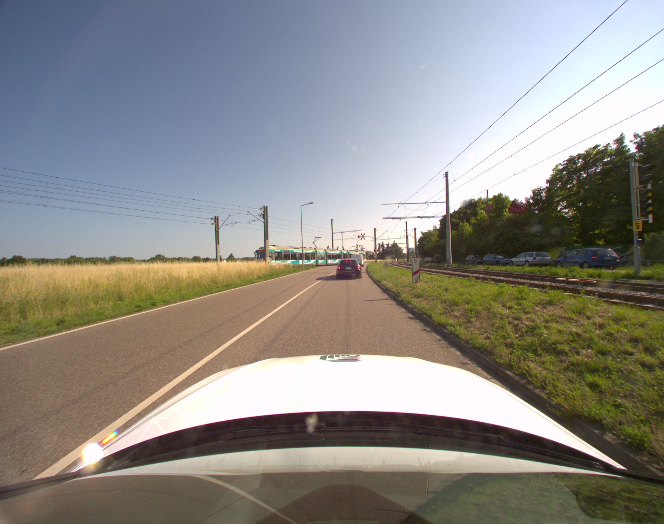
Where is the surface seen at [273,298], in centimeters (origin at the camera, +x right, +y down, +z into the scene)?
(-242, 143, 951)

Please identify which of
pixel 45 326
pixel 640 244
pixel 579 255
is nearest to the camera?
pixel 45 326

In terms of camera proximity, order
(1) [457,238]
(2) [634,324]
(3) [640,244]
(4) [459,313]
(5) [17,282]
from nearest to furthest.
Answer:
1. (2) [634,324]
2. (4) [459,313]
3. (5) [17,282]
4. (3) [640,244]
5. (1) [457,238]

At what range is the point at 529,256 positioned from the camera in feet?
76.1

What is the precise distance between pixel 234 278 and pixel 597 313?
1694 cm

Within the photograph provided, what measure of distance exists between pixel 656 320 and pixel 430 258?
2527 inches

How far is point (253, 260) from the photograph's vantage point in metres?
24.9

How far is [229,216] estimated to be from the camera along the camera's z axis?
1238 inches

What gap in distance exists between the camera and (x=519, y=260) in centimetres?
2462

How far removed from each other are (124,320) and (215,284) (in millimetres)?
8115

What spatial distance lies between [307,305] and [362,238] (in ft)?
135

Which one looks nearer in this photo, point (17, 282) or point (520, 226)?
point (17, 282)

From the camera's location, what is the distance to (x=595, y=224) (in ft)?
89.4

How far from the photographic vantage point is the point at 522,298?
5068 millimetres

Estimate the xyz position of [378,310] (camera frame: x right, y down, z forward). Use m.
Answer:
(1.19, 1.41, 7.02)

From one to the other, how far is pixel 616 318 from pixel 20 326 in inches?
439

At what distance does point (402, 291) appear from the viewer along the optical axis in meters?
9.27

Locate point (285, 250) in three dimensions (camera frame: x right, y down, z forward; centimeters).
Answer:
(-779, -155, 3808)

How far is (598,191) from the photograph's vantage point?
26938 mm

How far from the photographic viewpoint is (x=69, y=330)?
18.3 ft

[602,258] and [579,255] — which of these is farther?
[579,255]

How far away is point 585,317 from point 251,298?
9.05 meters

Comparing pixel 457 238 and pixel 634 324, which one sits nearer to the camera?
pixel 634 324
